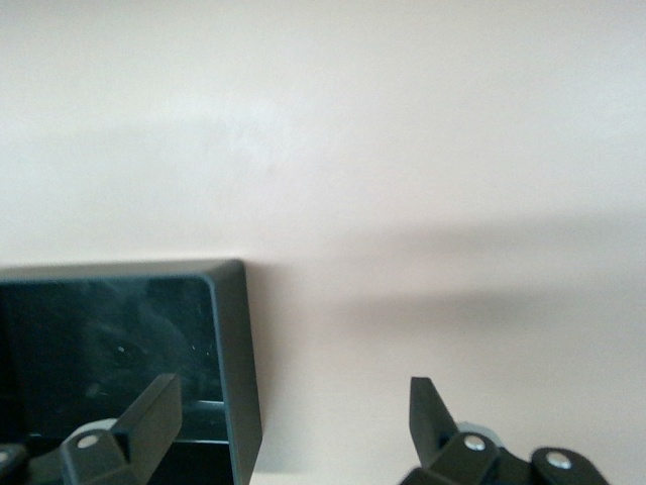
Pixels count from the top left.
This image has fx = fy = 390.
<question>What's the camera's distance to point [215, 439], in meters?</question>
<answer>I'd estimate 0.444 meters.</answer>
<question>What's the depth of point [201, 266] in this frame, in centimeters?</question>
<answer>Approximately 36.2 centimeters.</answer>
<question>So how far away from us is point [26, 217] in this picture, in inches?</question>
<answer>I'd say 17.1 inches.</answer>
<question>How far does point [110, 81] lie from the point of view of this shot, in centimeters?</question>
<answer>Close to 39.7 centimeters.</answer>
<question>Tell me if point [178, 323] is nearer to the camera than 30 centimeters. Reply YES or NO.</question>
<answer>NO</answer>
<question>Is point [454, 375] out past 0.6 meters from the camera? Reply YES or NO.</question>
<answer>NO</answer>
